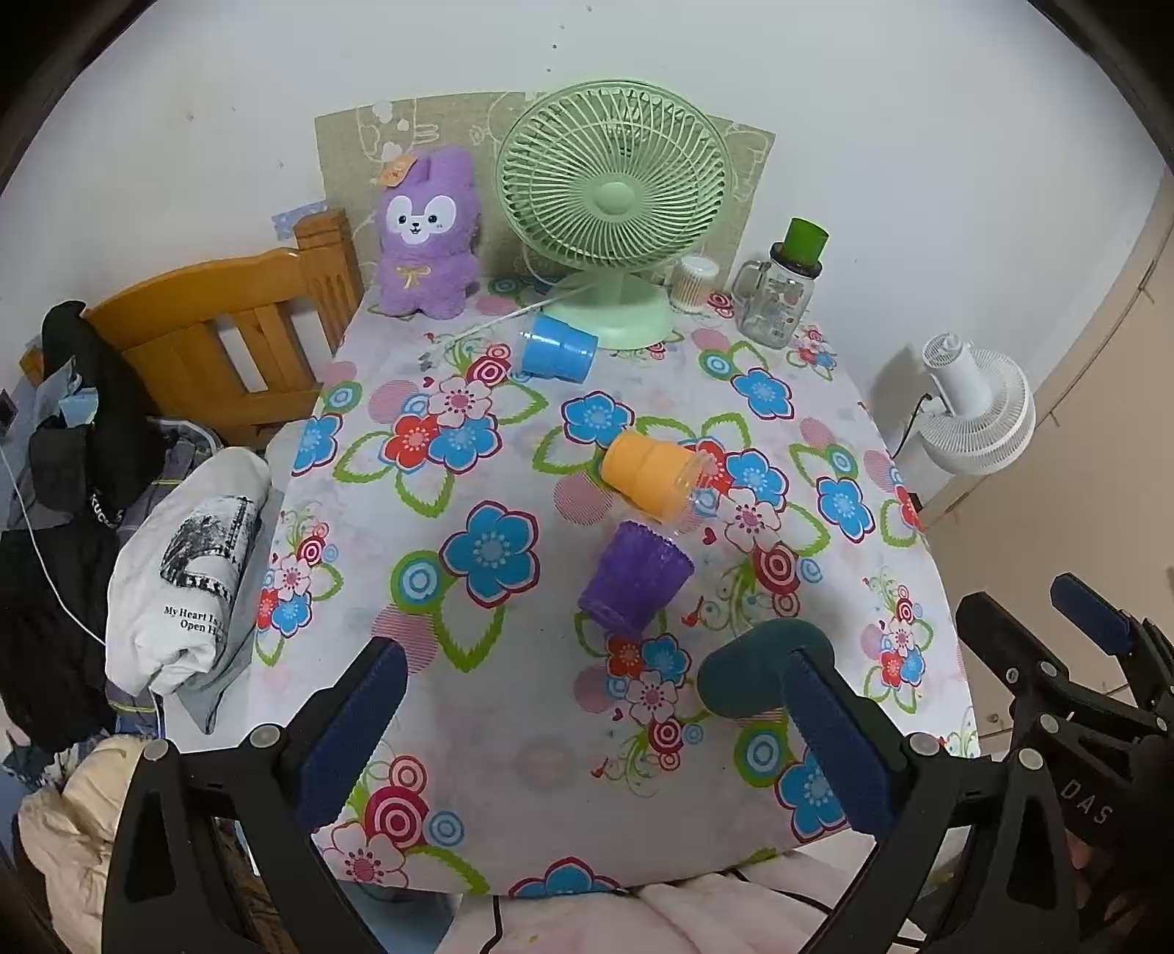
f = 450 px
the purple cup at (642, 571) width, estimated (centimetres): 6
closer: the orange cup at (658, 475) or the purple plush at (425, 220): orange cup
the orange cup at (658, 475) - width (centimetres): 8
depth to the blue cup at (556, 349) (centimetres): 45
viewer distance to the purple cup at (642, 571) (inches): 13
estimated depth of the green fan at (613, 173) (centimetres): 31
